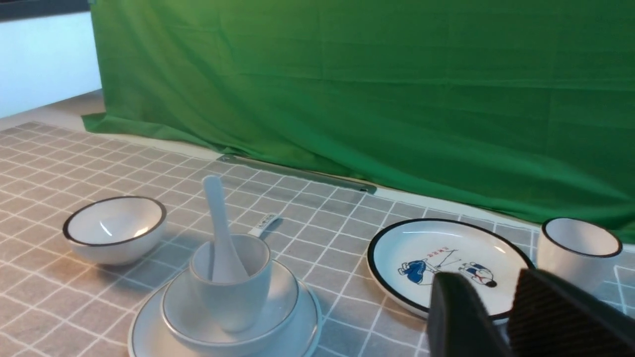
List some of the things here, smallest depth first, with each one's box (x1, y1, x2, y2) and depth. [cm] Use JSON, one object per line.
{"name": "white cup", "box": [190, 234, 272, 332], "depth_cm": 40.0}
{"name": "white bowl", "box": [161, 260, 300, 357], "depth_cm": 42.6}
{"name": "white plate", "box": [128, 281, 322, 357], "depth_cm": 42.7}
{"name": "white spoon", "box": [203, 176, 249, 284], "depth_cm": 42.9}
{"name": "white cup", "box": [537, 218, 623, 293], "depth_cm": 44.6}
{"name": "white plate", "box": [368, 219, 534, 323], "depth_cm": 55.3}
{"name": "white bowl", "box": [63, 196, 167, 265], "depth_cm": 55.9}
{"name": "green cloth", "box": [84, 0, 635, 243], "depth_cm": 61.4}

